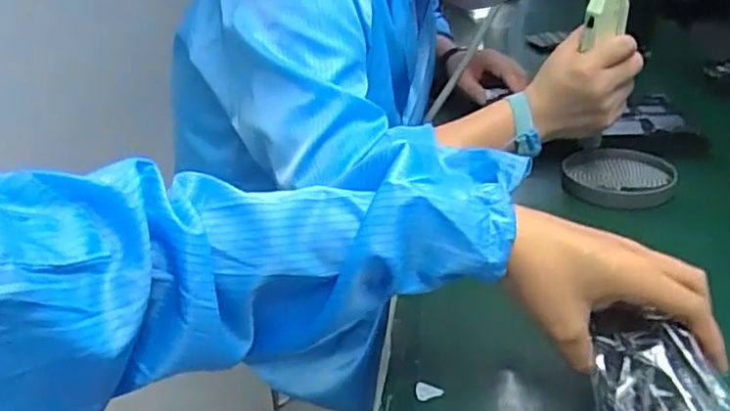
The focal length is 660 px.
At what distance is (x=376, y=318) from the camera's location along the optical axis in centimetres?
85.2

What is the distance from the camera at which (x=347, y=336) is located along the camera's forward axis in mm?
881

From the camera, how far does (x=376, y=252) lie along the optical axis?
1.195ft

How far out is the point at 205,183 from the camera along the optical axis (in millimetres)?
384

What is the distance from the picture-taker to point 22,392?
0.978ft

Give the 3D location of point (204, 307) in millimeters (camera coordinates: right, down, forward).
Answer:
(-87, 55, 354)

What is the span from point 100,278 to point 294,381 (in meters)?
0.681

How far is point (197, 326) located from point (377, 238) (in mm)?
110

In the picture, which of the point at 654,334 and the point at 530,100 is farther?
the point at 530,100

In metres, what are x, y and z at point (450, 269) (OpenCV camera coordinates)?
(0.049, 0.037, 0.377)

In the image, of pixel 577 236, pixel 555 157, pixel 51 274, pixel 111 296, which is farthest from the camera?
pixel 555 157

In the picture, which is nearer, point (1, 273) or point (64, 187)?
point (1, 273)

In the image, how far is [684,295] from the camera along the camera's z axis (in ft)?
1.236

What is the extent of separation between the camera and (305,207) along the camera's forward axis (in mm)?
374

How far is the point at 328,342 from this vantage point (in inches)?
35.37

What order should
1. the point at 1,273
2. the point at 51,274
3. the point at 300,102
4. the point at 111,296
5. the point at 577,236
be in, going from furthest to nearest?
the point at 300,102, the point at 577,236, the point at 111,296, the point at 51,274, the point at 1,273

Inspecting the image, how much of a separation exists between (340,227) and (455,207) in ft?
0.217

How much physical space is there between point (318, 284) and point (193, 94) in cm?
48.0

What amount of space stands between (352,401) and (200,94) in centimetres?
47.9

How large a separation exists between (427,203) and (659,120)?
583mm

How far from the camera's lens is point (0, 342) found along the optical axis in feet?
0.891

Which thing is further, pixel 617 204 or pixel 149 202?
pixel 617 204

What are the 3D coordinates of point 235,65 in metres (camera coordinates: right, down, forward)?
(-0.144, -0.156, 0.728)
